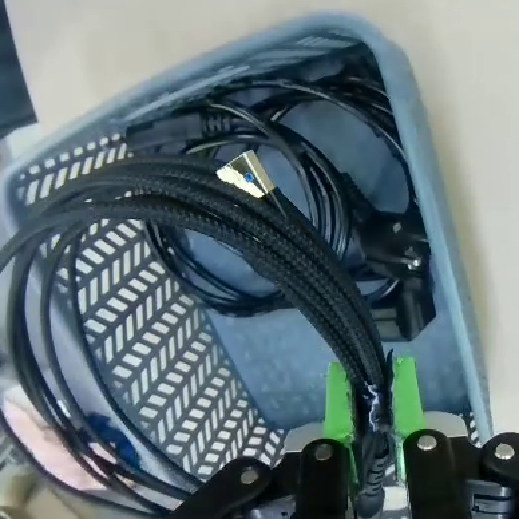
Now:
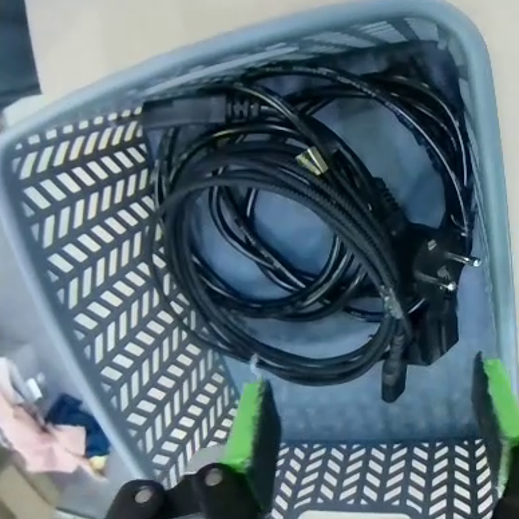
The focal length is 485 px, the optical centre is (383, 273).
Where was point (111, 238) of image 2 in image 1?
[113, 250]
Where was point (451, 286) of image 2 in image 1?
[419, 266]
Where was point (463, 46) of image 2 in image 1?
[373, 50]
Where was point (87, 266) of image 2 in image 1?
[93, 277]
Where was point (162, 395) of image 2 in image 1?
[171, 389]
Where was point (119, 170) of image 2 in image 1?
hidden
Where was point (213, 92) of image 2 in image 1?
[187, 111]
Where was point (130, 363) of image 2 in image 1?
[139, 361]
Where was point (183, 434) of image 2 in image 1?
[194, 424]
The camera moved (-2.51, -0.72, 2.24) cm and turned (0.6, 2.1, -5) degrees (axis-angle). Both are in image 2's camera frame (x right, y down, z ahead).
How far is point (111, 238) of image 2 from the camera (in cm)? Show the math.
In image 1: (113, 250)
Lens distortion: too large to triangulate
Depth ≈ 25.4 cm
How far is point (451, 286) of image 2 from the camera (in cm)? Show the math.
In image 1: (419, 266)
Lens distortion: small
Corrected for the turn = (419, 266) rotated by (-0.6, -2.1, 5) degrees = (401, 273)
Parallax in x = 401 - 451 = -50 px
Pixels from centre = 401 - 383 = 18 px
Depth = (focal length * move right - pixels from centre * move ahead) / parallax = (485 * (-2.51) - 18 * 2.24) / (-50) = (-1217.35 - 40.32) / (-50) = -1257.67 / (-50) = 25.2 cm
